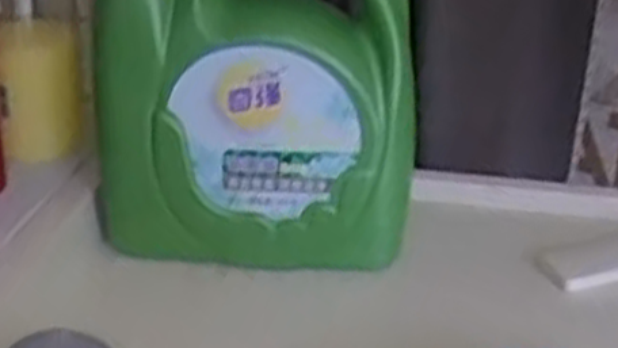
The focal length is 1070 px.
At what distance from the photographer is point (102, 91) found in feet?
2.803

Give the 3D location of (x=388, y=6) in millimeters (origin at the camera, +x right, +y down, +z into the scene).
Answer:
(60, -127, 825)

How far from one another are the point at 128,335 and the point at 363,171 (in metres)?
0.241

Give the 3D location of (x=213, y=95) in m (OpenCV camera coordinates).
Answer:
(-0.073, -0.060, 0.822)

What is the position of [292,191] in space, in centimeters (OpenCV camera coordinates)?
(-1.4, 1.4, 85.1)

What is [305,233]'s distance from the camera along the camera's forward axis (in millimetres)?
869

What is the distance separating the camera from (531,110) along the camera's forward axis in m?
1.356

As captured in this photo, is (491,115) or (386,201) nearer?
(386,201)

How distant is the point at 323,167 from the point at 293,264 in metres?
0.092

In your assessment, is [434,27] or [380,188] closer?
[380,188]

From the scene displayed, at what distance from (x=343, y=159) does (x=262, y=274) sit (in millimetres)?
123

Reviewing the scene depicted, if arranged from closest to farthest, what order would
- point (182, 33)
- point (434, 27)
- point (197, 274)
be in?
point (182, 33)
point (197, 274)
point (434, 27)

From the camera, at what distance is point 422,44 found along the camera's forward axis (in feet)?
4.348

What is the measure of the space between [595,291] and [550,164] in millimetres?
557

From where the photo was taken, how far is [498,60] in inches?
51.22

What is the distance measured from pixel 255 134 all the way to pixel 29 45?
0.230 metres

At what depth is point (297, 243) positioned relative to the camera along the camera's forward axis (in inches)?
34.40

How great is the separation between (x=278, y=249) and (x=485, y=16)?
50.2 cm

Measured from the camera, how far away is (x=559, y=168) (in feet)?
4.788

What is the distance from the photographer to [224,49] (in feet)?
2.652

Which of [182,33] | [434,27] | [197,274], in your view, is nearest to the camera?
[182,33]

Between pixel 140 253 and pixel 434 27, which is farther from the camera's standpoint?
pixel 434 27

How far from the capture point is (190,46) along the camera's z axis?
812 mm
